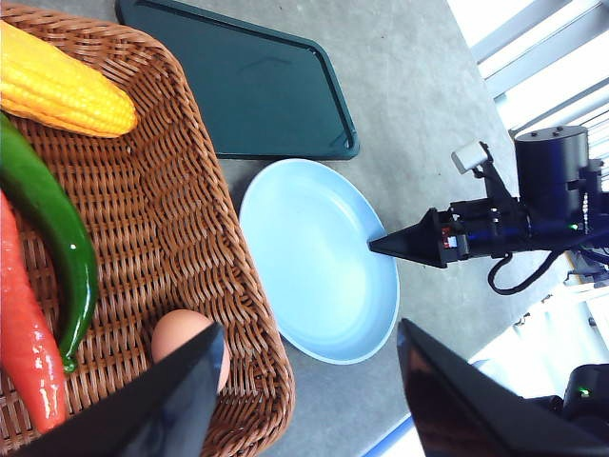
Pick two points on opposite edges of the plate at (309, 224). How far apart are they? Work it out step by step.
Real size ≈ 20.4 cm
Edges: (288, 160), (361, 360)
Apparent size = √((361 - 288)² + (360 - 160)²) = 213 px
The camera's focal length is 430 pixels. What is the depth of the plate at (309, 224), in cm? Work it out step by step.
Depth = focal length × real size / apparent size = 430 × 20.4 / 213 = 41.2 cm
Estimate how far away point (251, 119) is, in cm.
44.3
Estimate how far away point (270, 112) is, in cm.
46.7
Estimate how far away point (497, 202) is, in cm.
40.9
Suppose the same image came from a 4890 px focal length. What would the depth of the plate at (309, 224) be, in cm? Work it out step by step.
Depth = focal length × real size / apparent size = 4890 × 20.4 / 213 = 468.3 cm
